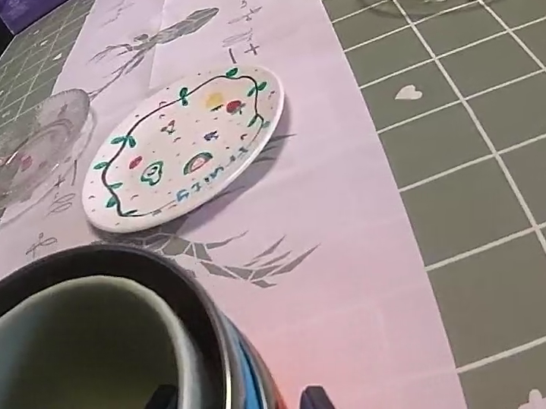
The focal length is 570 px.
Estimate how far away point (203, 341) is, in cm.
12.0
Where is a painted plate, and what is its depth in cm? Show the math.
Location: (181, 147)
Endpoints: (93, 224), (267, 71)
Span in the image = √((267 - 93)² + (224 - 71)²) = 232 px
Actual span ≈ 14.6 cm
Distance from the camera = focal length · actual span / span in the image = 570 · 14.6 / 232 = 35.9 cm
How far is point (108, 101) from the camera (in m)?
0.473
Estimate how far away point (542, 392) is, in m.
0.167
